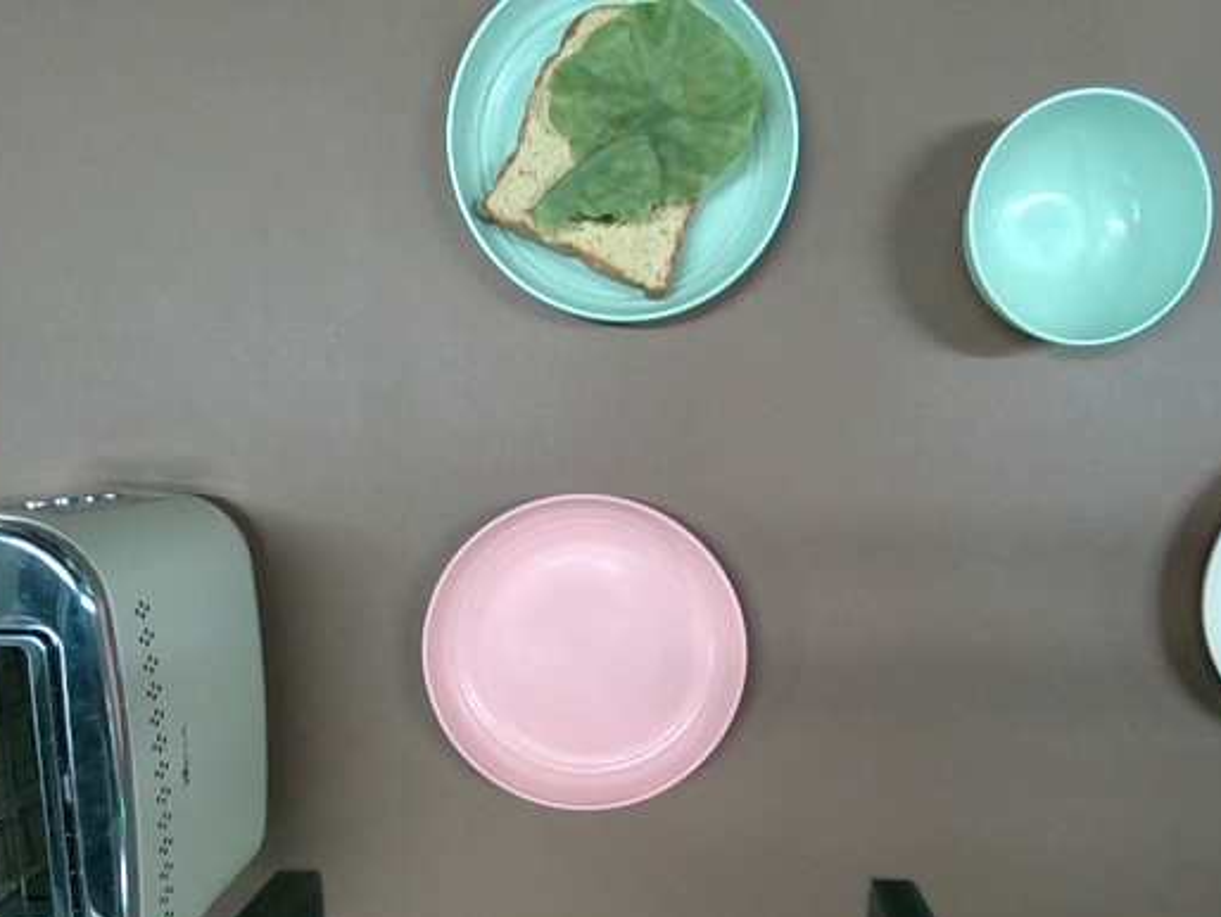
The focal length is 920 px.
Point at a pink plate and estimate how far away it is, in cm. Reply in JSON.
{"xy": [583, 640], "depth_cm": 57.9}
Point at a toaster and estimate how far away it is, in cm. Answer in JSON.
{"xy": [74, 647], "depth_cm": 40.1}
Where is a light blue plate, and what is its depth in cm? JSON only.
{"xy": [735, 219], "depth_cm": 53.8}
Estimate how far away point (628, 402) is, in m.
0.563
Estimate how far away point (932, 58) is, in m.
0.535
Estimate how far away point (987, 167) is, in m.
0.498
